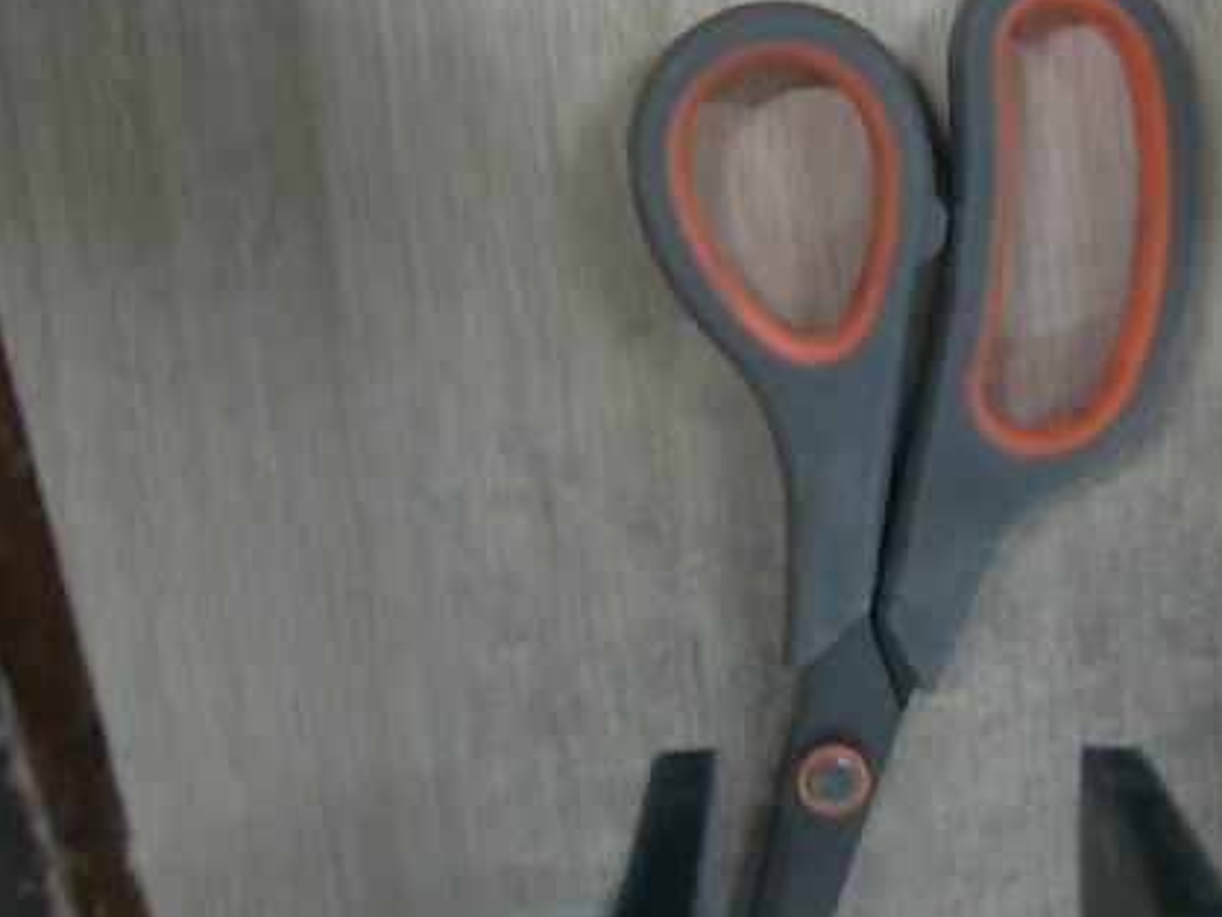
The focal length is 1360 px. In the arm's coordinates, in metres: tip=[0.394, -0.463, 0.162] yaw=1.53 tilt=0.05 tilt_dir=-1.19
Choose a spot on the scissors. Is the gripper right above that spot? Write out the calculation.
Scissors: pixel (863, 484)
Going straight down, the gripper lands at: (894, 695)
Error right in the picture ≈ -0.004 m
Error up in the picture ≈ 0.032 m
Picture right, in the arm's axes = (cos(yaw), sin(yaw)) = (cos(1.53), sin(1.53)) = (0.041, 0.999)
Picture up, in the arm's axes = (-sin(yaw), cos(yaw)) = (-0.999, 0.041)
Move = error right × picture right + error up × picture up = -0.004 × (0.041, 0.999) + 0.032 × (-0.999, 0.041) = (-0.032, -0.003) m
Target = tip + move = (0.394, -0.463) + (-0.032, -0.003) = (0.362, -0.466) m
Distance to move = √((-0.032)² + (-0.003)²) = 0.032 m
Lined up (within 0.02 m)? 0.032 ≥ 0.02, so no
